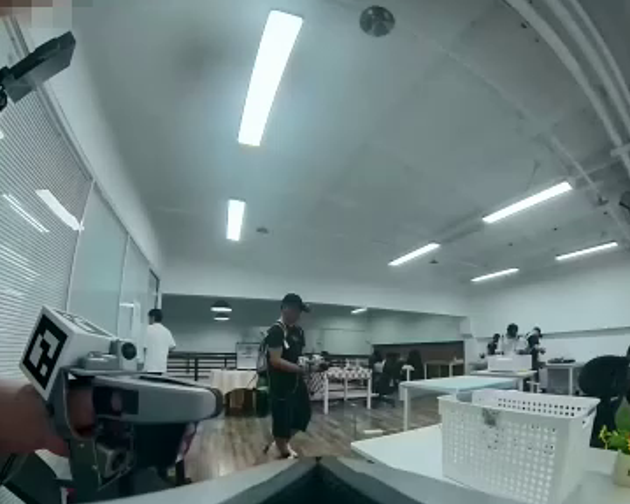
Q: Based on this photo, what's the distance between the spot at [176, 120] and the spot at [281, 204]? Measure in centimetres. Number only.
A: 227.8
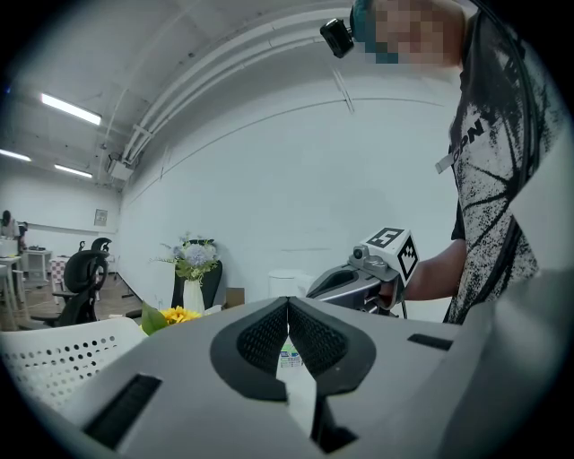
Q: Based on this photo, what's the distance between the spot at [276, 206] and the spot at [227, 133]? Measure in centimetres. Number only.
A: 101.4
